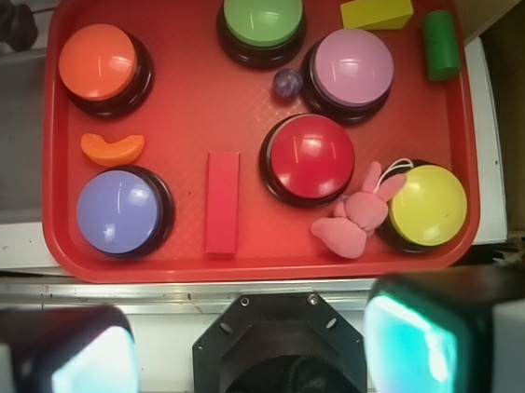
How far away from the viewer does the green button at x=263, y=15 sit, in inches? About 10.2 inches.
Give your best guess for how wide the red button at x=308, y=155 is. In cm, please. About 8.0 centimetres.
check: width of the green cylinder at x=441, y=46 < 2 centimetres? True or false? False.
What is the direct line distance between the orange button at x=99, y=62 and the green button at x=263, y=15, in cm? About 15.0 centimetres.
